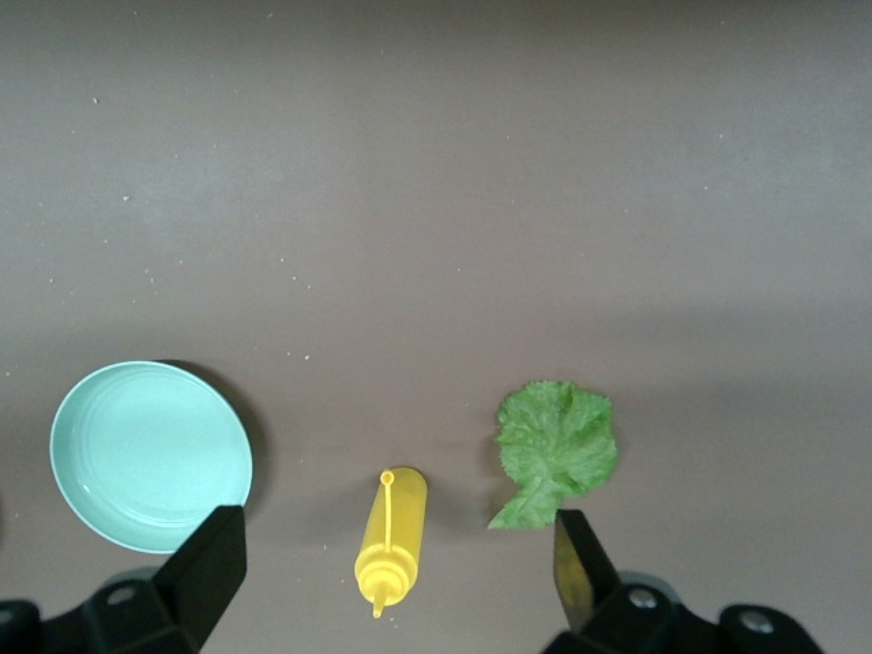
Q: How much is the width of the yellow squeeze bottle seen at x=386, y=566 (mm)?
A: The yellow squeeze bottle seen at x=386, y=566: about 43 mm.
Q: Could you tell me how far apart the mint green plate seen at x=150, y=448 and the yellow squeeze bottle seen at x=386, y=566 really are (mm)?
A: About 295 mm.
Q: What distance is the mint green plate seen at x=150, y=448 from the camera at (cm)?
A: About 52.6 cm.
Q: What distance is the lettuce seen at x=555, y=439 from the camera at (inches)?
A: The depth is 19.8 in.
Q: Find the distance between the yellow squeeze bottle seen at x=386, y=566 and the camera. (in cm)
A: It's roughly 38.2 cm from the lens.
